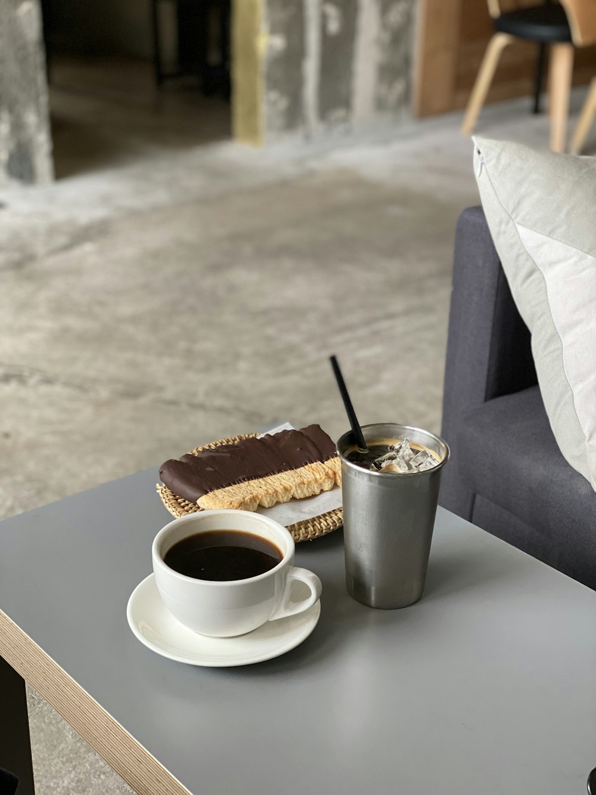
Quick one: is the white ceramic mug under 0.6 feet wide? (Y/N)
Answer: Y.
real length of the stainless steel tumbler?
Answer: Roughly 0.5 feet.
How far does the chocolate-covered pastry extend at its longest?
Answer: Roughly 0.5 feet.
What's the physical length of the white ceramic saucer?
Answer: Roughly 0.5 feet.
